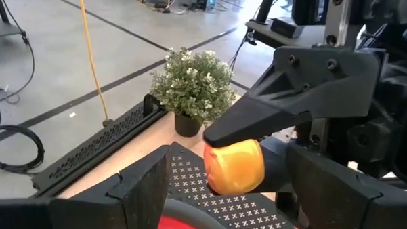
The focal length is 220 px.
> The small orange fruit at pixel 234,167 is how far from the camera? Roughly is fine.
9 cm
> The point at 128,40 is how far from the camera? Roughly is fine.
322 cm
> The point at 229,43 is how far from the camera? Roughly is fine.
377 cm
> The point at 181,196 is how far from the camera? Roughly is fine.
30 cm
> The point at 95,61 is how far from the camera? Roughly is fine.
258 cm
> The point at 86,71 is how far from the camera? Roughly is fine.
236 cm
